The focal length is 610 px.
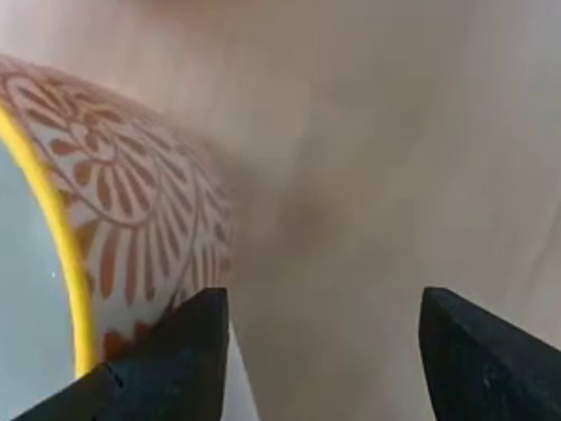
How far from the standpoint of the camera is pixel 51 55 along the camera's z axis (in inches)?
7.19

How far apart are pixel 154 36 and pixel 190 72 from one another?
15 mm

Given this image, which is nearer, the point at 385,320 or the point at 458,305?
the point at 458,305

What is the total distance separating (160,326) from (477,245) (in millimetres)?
104

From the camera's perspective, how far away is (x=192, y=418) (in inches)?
3.11

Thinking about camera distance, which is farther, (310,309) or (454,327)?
(310,309)

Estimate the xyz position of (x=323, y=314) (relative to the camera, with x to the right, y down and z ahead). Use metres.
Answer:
(0.012, 0.030, 0.174)

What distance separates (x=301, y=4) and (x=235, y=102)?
32 millimetres

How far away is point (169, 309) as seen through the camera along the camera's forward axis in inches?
4.13

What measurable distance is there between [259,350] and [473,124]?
8.7cm

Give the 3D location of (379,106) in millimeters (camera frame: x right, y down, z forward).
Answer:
(27, -28, 164)

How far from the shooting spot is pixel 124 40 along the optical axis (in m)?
0.177

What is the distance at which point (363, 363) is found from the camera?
17.3 centimetres

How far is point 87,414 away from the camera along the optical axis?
6.2 cm

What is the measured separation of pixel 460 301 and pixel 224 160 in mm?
92

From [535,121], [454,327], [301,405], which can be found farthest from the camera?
[301,405]

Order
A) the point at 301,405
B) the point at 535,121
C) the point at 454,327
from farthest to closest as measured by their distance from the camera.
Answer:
the point at 301,405 > the point at 535,121 > the point at 454,327

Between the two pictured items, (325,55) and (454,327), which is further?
(325,55)

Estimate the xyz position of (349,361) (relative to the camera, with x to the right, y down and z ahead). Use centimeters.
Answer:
(2.0, 4.3, 17.4)

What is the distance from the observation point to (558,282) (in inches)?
7.94

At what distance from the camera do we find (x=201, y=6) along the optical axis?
0.561ft

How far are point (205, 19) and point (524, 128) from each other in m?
0.091

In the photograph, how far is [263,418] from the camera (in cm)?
18.1
